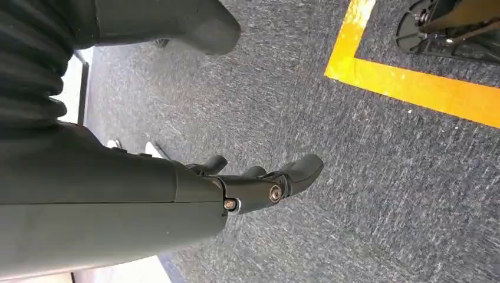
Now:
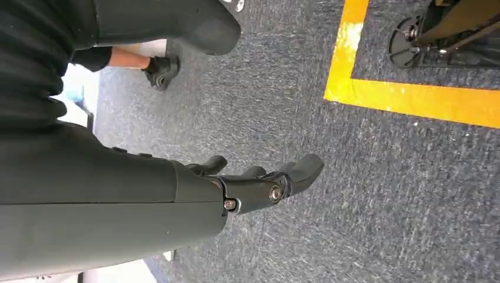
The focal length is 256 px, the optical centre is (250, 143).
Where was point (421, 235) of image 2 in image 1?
[396, 217]
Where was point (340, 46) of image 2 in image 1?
[348, 22]
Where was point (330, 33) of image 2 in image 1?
[340, 7]
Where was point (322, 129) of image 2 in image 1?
[318, 106]
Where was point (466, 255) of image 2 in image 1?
[432, 238]
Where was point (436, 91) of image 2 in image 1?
[435, 80]
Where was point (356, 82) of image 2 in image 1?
[359, 62]
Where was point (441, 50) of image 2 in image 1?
[448, 40]
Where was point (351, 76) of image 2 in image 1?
[355, 56]
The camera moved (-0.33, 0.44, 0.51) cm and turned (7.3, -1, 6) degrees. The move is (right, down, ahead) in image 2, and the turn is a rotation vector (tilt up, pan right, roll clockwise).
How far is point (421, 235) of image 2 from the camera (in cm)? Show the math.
Same point in image 1: (396, 217)
Lens distortion: small
With the camera's turn undone = (396, 217) rotated by (-7.3, 1, -6) degrees = (418, 238)
Parallax in x = 418 − 421 = -3 px, too small to triangulate
Estimated depth ≈ 38.2 cm
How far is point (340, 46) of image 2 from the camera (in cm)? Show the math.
Same point in image 1: (348, 22)
Lens distortion: small
With the camera's turn undone = (348, 22) rotated by (-7.3, 1, -6) degrees = (337, 50)
Parallax in y = 50 − 46 = 4 px, too small to triangulate
Estimated depth ≈ 47.2 cm
